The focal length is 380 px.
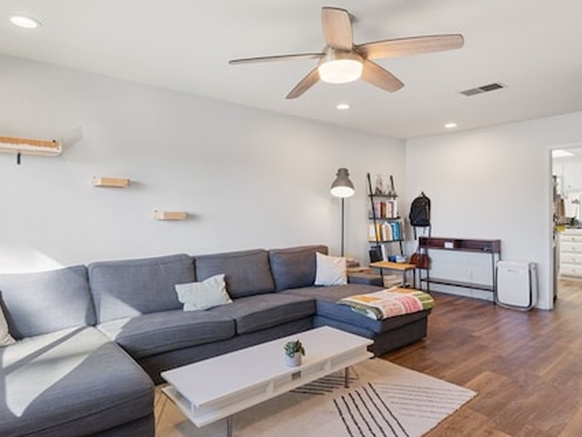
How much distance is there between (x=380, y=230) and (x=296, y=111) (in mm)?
2360

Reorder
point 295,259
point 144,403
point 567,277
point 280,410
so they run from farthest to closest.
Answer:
point 567,277 → point 295,259 → point 280,410 → point 144,403

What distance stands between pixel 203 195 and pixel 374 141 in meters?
3.25

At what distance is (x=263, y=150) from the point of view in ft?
15.5

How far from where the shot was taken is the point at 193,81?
3.64 m

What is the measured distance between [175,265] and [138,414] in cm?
174

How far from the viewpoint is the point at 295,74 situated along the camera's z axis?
344 centimetres

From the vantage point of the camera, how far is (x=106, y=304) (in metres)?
3.12

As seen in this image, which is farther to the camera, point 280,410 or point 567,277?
point 567,277

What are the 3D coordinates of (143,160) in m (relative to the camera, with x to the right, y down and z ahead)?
(-1.47, -0.57, 3.70)

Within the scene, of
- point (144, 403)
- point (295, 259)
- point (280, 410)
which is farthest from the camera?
point (295, 259)

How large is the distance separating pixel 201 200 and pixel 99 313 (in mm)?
1544

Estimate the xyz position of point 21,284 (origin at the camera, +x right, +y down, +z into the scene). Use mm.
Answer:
(-2014, 486, 2778)

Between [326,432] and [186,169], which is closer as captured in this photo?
[326,432]

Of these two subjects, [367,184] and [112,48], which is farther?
[367,184]

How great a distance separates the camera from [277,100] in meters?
4.30

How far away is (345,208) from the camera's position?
224 inches

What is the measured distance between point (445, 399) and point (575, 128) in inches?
163

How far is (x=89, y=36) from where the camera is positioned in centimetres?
266

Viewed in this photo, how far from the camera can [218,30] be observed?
2.60 meters

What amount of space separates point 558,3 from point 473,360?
2.81m

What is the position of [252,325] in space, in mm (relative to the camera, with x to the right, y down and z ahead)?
(-339, 919, 3309)

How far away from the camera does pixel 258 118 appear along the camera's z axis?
15.2 ft
